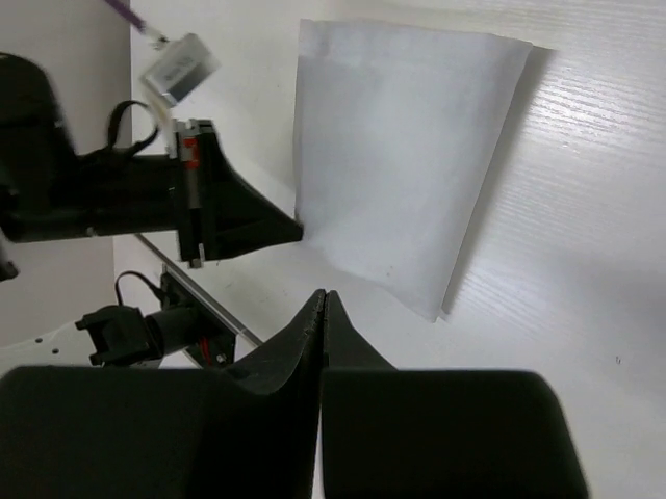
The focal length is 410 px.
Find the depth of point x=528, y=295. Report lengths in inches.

11 in

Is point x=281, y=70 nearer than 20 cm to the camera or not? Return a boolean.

False

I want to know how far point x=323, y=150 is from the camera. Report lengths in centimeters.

36 cm

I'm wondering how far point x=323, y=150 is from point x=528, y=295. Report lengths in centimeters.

20 cm

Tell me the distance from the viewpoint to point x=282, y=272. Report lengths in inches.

17 in

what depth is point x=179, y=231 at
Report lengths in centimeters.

29 cm

